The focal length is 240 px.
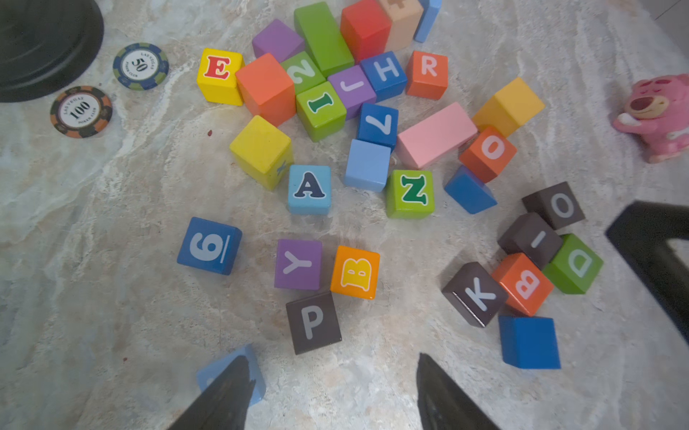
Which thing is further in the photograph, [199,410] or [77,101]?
[77,101]

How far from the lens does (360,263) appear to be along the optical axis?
15.2 centimetres

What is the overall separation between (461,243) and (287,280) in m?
0.128

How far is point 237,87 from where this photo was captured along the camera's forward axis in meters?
0.171

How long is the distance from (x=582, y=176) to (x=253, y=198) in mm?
266

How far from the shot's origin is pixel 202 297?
15.6 centimetres

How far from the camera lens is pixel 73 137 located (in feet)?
0.553

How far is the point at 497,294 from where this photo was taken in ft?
0.517

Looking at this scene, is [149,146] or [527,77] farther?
[527,77]

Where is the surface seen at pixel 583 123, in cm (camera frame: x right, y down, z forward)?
(21.9, -8.4, 21.2)

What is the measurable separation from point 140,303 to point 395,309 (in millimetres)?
165

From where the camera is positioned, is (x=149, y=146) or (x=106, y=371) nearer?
(x=106, y=371)

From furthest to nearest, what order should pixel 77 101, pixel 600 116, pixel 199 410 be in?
pixel 600 116 > pixel 77 101 > pixel 199 410

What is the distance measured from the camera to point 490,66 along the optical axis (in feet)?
0.704

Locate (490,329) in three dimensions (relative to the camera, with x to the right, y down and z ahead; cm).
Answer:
(10.8, 6.8, 16.7)

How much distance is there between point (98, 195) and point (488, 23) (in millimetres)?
348

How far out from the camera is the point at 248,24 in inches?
7.95

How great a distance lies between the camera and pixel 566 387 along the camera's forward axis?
0.164 metres

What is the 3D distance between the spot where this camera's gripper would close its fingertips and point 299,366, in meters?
0.070

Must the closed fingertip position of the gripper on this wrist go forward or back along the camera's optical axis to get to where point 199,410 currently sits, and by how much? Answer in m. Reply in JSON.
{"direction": "back", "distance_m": 0.029}

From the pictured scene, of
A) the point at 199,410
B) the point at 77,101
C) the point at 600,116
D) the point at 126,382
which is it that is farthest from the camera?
the point at 600,116

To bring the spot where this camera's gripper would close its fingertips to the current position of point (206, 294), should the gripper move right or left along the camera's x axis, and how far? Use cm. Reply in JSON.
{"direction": "left", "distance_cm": 8.3}

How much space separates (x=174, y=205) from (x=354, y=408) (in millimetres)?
173

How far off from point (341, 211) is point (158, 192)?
12.8cm

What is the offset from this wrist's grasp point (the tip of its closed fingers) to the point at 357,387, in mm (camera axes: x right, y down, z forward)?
(14, 46, 58)

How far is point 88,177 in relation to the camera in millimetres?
165

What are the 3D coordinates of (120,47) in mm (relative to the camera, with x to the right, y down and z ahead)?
(-167, -131, 187)
